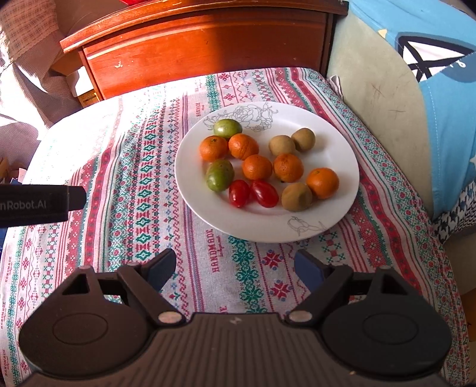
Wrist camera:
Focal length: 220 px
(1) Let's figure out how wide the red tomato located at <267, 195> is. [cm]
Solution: Just about 2.0 cm.
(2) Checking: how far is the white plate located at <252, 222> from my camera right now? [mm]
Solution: I'd estimate 198 mm.
